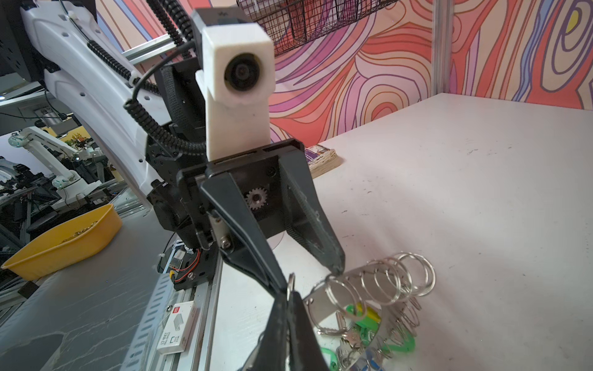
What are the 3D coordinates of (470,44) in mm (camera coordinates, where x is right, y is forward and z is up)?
(499, 562, 355)

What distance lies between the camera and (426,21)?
597mm

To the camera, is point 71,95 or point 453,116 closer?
point 71,95

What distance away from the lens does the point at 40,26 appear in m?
0.226

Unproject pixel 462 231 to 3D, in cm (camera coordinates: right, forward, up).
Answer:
(23.1, 27.2, -5.7)

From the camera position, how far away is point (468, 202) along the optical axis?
0.305 metres

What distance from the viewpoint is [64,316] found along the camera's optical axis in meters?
0.387

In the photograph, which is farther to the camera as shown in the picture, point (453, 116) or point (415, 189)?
point (453, 116)

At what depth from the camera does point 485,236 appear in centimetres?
25.7

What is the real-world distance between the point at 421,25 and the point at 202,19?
743 millimetres

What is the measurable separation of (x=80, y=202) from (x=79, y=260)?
56.0 cm

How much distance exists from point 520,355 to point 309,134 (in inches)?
23.66

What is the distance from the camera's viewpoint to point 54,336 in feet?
1.163

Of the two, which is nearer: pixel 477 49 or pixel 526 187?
pixel 526 187

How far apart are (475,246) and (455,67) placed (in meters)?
0.611

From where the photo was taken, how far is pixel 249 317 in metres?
0.272

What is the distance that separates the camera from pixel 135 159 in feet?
1.063

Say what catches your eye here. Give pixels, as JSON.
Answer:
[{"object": "key ring", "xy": [323, 313]}, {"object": "yellow tray", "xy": [64, 239]}]
